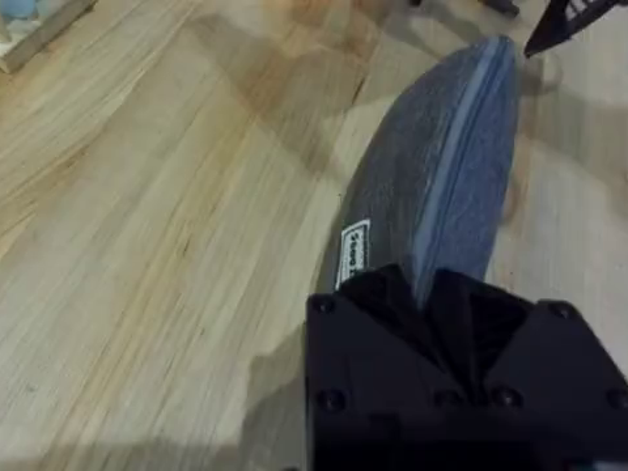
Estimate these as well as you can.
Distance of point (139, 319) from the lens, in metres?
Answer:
0.242 metres.
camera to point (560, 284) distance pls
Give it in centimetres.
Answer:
30.7 centimetres.
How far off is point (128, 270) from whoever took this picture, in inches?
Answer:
9.9 inches.
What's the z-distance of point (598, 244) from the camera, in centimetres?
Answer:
32.9 centimetres.
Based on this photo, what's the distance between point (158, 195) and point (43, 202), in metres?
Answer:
0.062 metres.
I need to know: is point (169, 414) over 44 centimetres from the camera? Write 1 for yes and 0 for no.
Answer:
0
